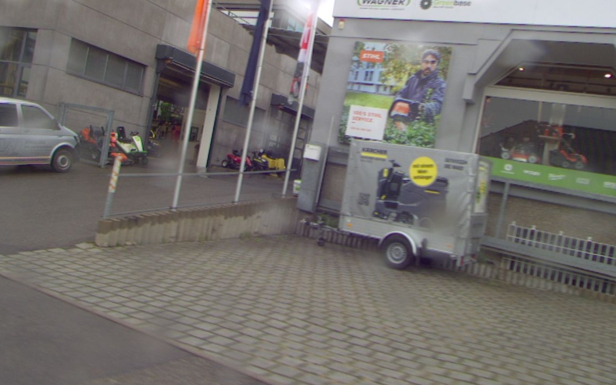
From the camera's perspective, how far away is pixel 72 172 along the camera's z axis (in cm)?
1614

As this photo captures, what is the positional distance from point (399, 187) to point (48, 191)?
8.06 meters

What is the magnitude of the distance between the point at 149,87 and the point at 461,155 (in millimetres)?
15721

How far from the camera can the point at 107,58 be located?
20905mm

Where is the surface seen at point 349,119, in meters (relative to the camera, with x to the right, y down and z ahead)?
(1.03, -1.77, 14.10)

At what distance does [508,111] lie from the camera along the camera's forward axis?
62.7 ft

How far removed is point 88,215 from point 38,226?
130 cm

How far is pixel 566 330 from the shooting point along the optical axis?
765cm

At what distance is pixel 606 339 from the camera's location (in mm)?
7513

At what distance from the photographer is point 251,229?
1233 centimetres

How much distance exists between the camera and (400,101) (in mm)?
13477

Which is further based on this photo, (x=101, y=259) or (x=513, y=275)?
(x=513, y=275)

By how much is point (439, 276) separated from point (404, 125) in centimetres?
399

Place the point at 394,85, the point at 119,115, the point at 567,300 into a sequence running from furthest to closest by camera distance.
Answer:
the point at 119,115 > the point at 394,85 > the point at 567,300

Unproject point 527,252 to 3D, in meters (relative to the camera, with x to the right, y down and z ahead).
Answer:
(4.66, 1.22, 11.93)

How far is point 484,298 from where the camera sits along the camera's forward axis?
9346 mm

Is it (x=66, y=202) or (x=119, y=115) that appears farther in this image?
(x=119, y=115)

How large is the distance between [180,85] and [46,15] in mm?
18248

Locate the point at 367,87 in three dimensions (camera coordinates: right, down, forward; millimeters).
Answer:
(1473, -2517, 13918)

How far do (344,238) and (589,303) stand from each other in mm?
5363

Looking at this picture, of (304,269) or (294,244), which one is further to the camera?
(294,244)

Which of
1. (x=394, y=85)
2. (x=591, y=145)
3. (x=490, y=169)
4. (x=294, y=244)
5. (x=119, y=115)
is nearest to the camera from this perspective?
(x=490, y=169)

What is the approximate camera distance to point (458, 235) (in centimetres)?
1059
